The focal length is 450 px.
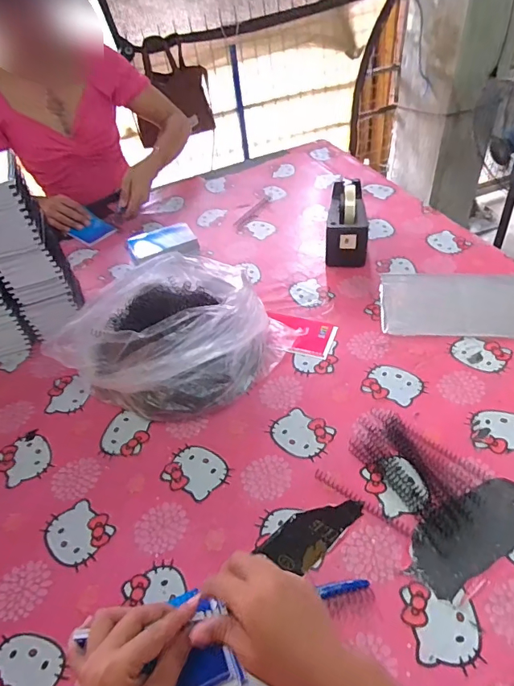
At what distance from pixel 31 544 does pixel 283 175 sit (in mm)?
1031

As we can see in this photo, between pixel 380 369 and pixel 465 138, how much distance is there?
158.8 cm

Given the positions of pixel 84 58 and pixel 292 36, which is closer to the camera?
pixel 84 58

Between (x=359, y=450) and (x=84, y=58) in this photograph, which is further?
(x=84, y=58)

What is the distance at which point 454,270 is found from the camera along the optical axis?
865 mm

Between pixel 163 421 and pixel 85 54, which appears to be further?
pixel 85 54

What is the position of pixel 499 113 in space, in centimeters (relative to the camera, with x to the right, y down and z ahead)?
(98.1, -92.6, 183.2)

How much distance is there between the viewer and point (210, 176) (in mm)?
1243

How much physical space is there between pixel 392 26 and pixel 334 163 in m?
1.735

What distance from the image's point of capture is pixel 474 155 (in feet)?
6.191

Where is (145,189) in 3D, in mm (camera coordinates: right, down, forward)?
(-268, -367, 1088)

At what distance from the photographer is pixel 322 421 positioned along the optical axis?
65.1cm

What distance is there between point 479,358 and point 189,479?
1.564ft

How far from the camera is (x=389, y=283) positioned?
0.850m

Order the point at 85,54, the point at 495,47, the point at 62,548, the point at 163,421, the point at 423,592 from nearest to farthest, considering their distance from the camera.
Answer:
the point at 423,592 → the point at 62,548 → the point at 163,421 → the point at 85,54 → the point at 495,47

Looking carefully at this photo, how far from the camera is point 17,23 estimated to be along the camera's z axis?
0.995m

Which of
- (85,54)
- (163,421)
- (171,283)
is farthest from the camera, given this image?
(85,54)

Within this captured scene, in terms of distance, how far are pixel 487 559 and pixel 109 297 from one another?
0.621 metres

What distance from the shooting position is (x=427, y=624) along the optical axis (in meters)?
0.460

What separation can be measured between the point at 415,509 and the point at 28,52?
1.223 meters

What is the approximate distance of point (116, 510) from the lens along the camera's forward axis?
590mm

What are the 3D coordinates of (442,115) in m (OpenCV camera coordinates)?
(0.748, -0.913, 1.821)

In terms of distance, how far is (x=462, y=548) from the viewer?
1.662ft
